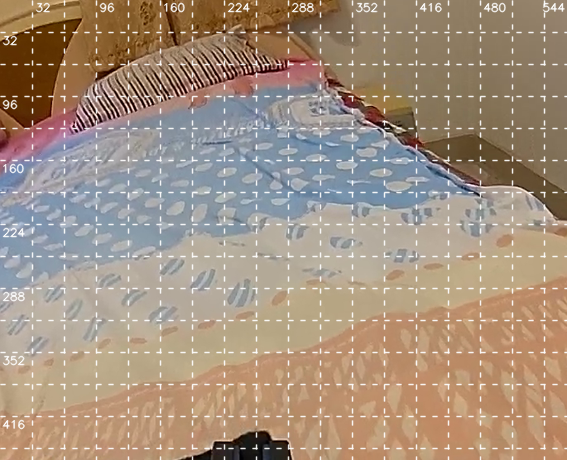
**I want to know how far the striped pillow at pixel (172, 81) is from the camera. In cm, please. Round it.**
141 cm

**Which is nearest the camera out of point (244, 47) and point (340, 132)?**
Point (340, 132)

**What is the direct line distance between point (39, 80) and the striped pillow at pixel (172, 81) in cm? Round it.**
58 cm

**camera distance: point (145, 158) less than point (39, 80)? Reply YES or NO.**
YES

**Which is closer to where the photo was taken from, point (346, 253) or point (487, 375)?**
Point (487, 375)

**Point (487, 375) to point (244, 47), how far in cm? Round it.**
143 cm

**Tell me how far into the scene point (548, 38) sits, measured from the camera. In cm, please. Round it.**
135 cm

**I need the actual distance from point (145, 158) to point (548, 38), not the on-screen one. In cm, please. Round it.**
125 cm

